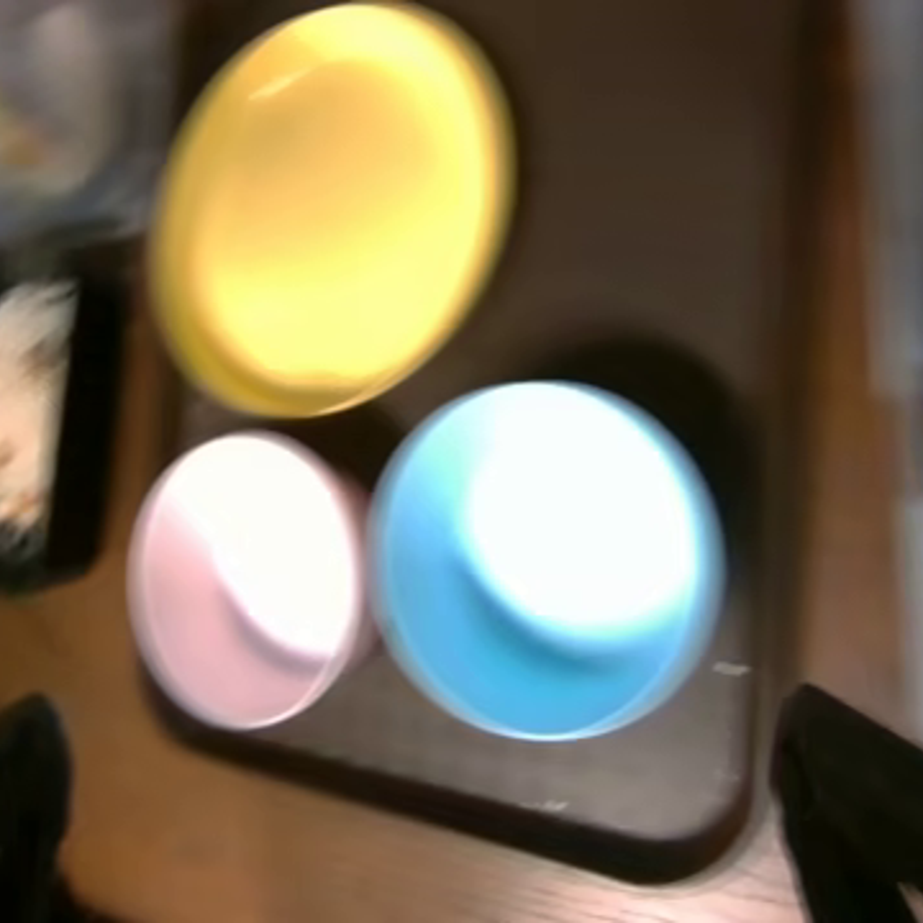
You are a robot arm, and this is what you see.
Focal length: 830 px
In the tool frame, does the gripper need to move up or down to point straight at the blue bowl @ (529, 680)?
You'd move down.

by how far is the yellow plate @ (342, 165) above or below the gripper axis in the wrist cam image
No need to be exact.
Target offset 0.03m up.

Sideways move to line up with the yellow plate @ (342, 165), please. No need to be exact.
Close to 0.03m to the left.

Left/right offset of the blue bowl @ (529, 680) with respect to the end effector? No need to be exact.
It's 0.04m to the right.

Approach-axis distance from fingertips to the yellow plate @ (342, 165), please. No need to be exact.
Approx. 0.33m.

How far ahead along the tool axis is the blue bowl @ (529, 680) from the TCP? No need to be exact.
0.17m ahead.

